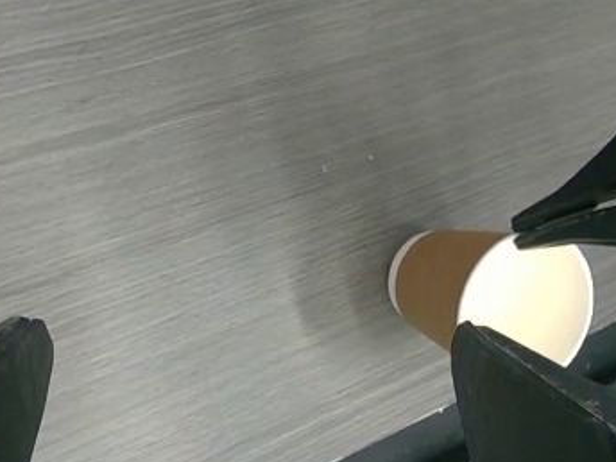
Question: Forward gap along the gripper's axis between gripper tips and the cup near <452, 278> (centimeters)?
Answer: 14.0 centimeters along the approach axis.

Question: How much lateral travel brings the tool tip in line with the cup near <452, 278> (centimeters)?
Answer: Roughly 10.2 centimeters right for the cup near <452, 278>.

